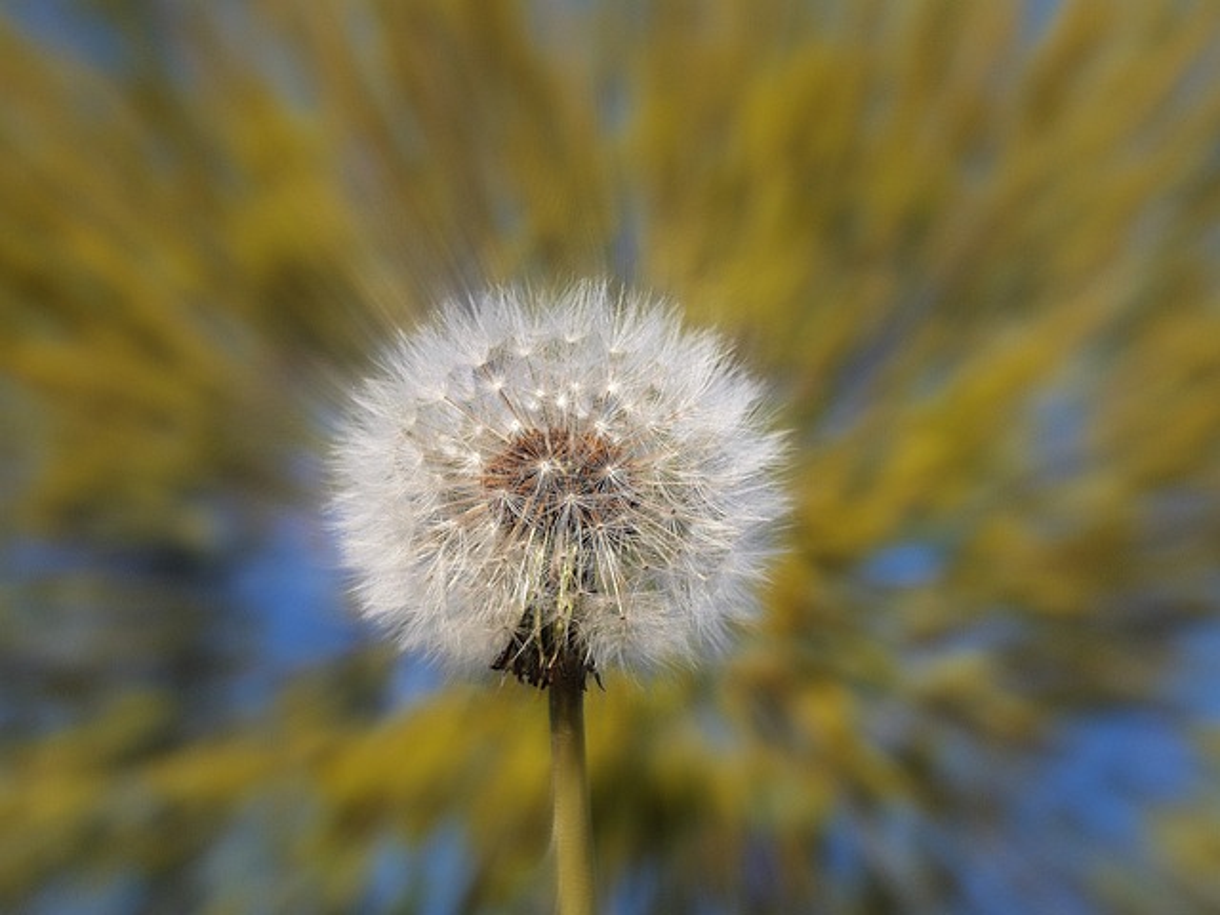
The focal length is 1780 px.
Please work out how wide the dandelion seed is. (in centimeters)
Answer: 4.0 cm.
